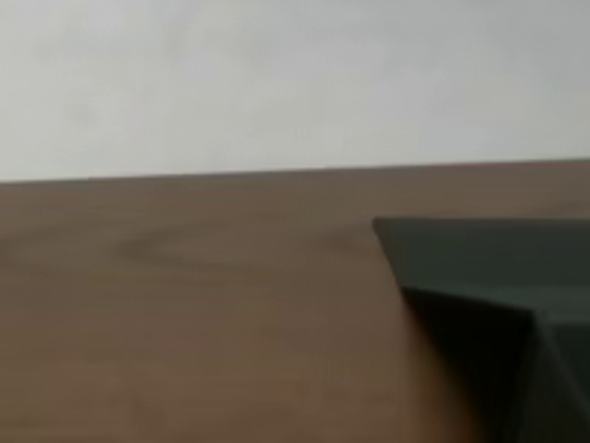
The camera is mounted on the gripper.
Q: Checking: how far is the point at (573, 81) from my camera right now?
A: 65.9 cm
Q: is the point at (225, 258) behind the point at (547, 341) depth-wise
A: yes
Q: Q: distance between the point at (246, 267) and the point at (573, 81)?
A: 26.5 cm
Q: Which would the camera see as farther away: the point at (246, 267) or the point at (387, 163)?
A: the point at (387, 163)
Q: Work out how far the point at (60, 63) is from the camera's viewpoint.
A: 57.1 cm
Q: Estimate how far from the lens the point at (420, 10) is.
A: 61.4 cm
